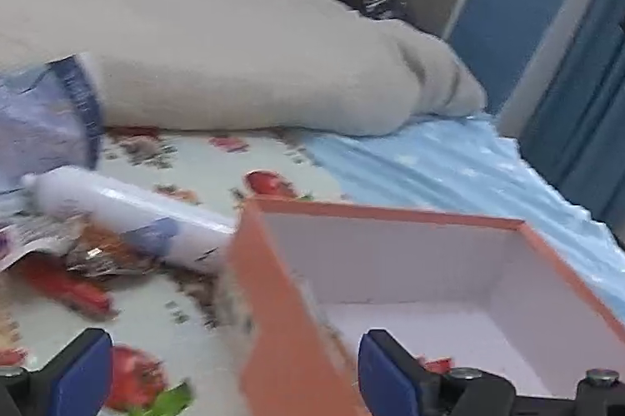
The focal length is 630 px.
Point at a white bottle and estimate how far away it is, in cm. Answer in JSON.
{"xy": [176, 232], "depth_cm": 56.0}
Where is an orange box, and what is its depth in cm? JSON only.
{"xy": [481, 292], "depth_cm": 67.1}
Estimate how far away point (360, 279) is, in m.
0.600
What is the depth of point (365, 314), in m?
0.609
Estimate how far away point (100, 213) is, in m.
0.553
